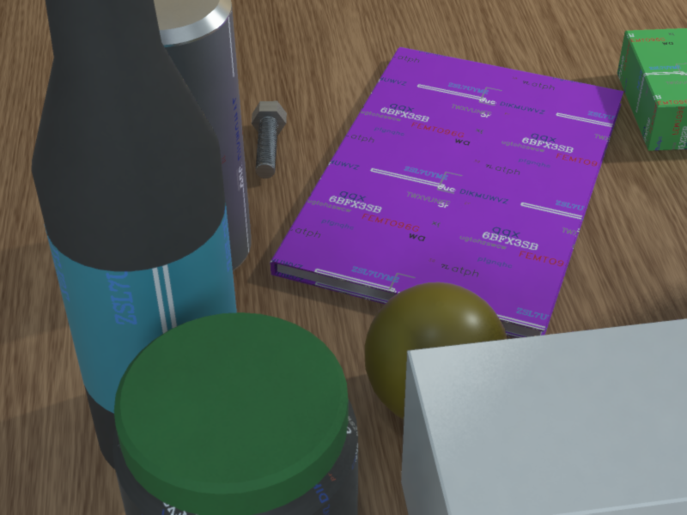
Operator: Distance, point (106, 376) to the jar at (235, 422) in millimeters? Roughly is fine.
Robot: 96
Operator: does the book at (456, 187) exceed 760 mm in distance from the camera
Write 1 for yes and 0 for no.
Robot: 0
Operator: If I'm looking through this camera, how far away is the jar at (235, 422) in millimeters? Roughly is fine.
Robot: 327
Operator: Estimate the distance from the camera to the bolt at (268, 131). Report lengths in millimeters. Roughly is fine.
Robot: 588
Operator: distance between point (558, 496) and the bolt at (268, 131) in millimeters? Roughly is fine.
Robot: 292
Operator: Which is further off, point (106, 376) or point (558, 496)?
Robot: point (106, 376)
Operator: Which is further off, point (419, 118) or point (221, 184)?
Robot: point (419, 118)
